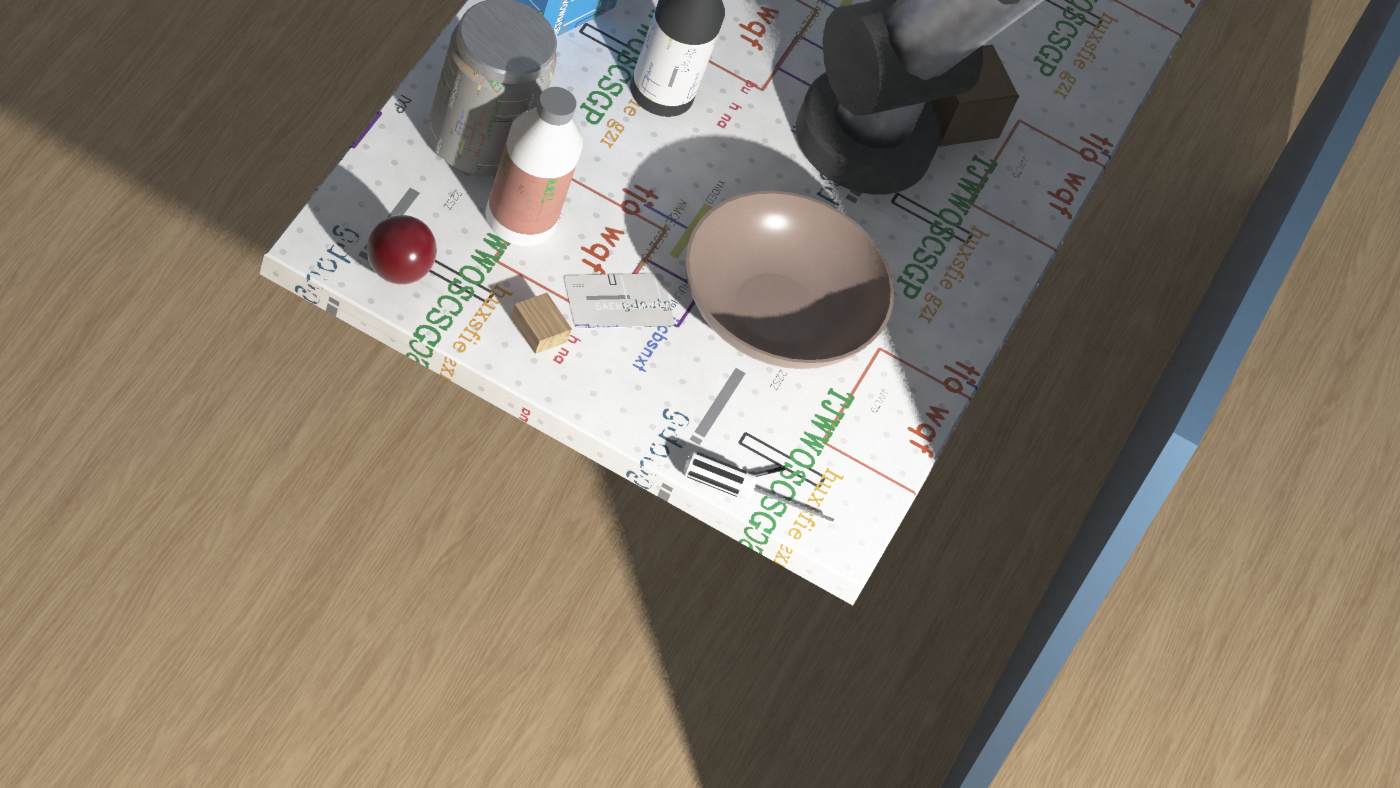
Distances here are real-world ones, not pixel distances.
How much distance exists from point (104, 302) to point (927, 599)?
91.3 cm

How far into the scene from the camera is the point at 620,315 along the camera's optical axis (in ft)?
9.71

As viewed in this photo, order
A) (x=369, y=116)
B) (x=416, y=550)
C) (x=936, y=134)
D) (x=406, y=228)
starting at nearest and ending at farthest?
1. (x=406, y=228)
2. (x=936, y=134)
3. (x=416, y=550)
4. (x=369, y=116)

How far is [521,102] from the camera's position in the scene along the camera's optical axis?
2.94m

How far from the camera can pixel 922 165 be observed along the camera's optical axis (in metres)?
3.10

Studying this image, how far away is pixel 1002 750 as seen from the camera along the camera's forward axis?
2.91 meters

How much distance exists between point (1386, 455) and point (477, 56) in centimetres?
150.4

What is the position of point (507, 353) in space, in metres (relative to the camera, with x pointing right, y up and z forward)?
(-0.156, 0.033, 2.909)

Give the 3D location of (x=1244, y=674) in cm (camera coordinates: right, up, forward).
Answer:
(57.7, -29.7, 379.6)

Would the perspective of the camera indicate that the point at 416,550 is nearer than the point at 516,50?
No

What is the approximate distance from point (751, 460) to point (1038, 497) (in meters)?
1.02

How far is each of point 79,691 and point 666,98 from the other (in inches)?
34.18

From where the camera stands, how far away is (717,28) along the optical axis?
3.02 m

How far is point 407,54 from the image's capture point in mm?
4019

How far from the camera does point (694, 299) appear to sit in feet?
9.63

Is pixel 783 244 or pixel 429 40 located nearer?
pixel 783 244

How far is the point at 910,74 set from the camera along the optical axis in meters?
3.00
